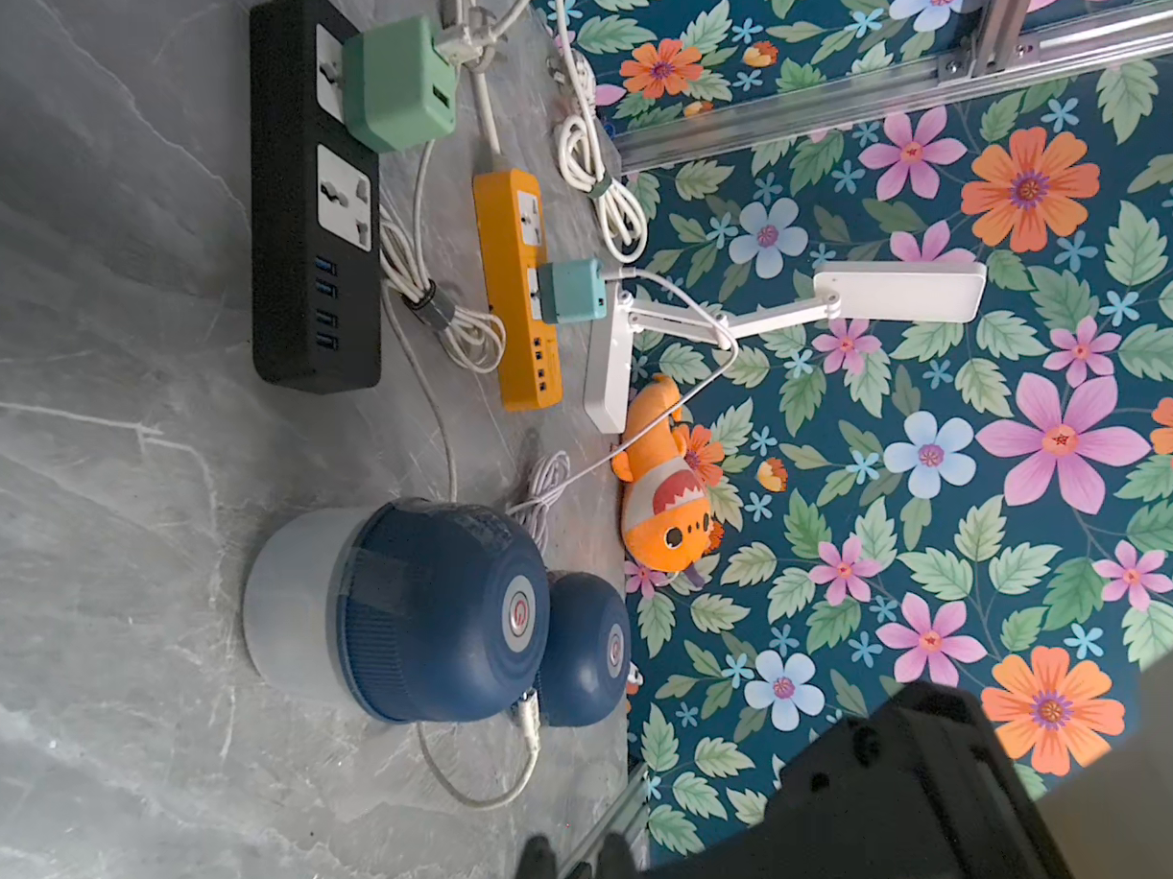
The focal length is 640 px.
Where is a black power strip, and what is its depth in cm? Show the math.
Location: (315, 168)
Endpoints: (253, 191), (378, 190)
Apparent span = sqrt((378 - 253)^2 + (191 - 190)^2) = 125 px
Actual span: about 5.5 cm
Depth = focal length * actual span / apparent span = 640 * 5.5 / 125 = 28.2 cm
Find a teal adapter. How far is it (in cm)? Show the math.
Location: (398, 76)
Endpoints: (344, 102), (453, 69)
Apparent span = sqrt((453 - 344)^2 + (102 - 69)^2) = 114 px
Actual span: about 5.0 cm
Depth = focal length * actual span / apparent span = 640 * 5.0 / 114 = 28.1 cm
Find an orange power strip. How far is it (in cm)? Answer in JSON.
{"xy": [507, 196], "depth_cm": 45.2}
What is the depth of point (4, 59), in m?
0.198
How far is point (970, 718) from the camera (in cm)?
11.6
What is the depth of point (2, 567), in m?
0.195
